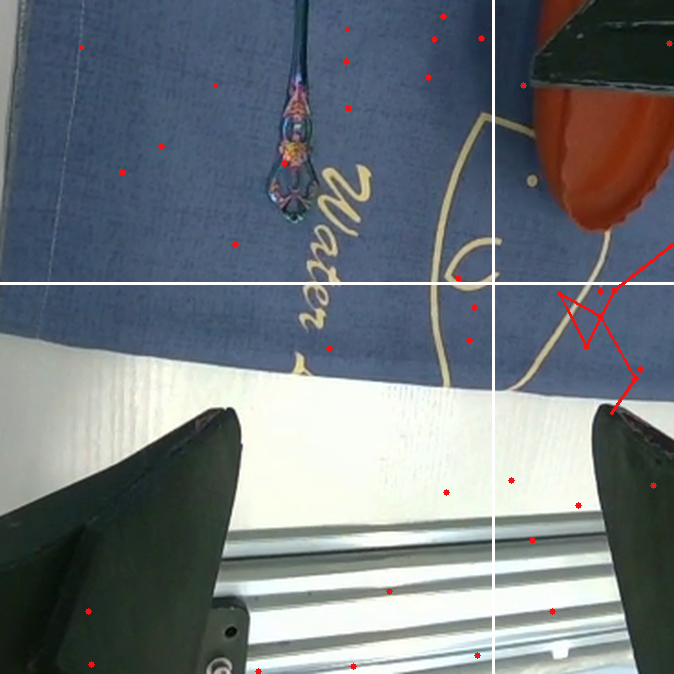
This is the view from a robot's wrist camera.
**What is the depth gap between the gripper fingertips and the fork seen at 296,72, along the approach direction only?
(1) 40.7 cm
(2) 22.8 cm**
(2) 22.8 cm

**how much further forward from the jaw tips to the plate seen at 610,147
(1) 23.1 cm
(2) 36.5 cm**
(1) 23.1 cm

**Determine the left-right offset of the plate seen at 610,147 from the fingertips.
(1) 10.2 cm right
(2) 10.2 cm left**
(1) 10.2 cm right

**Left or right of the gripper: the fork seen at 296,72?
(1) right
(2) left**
(2) left

